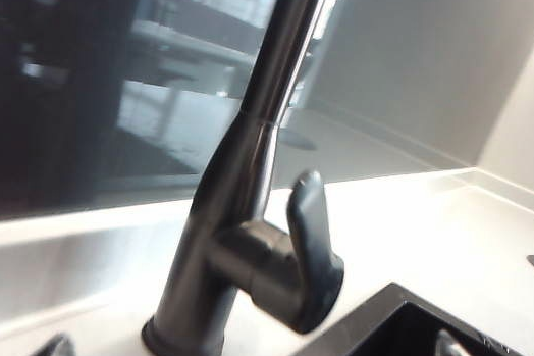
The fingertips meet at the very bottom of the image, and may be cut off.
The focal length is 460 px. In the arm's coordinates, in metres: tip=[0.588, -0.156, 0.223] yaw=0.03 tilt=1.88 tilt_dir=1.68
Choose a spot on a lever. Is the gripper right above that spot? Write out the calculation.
Lever: pixel (308, 248)
Going straight down, the gripper lands: below the picture
Offset right in the picture ~ 0.016 m
Offset up in the picture ~ 0.089 m
Picture right, in the arm's axes = (cos(yaw), sin(yaw)) = (cos(0.03), sin(0.03)) = (1.000, 0.030)
Picture up, in the arm's axes = (-sin(yaw), cos(yaw)) = (-0.030, 1.000)
Move = offset right * picture right + offset up * picture up = 0.016 * (1.000, 0.030) + 0.089 * (-0.030, 1.000) = (0.013, 0.089) m
Target = tip + move = (0.588, -0.156) + (0.013, 0.089) = (0.601, -0.067) m
Length of the move = sqrt(0.013**2 + 0.089**2) = 0.090 m
Lined up (within 0.02 m)? 0.090 >= 0.02, so no
